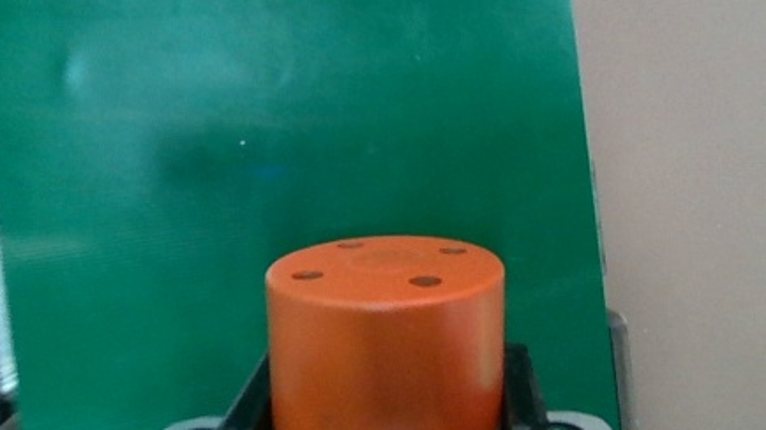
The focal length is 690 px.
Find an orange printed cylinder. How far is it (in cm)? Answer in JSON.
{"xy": [383, 374], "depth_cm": 11.0}
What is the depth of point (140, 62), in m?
0.164
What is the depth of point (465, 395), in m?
0.117
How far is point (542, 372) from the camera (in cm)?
18.5
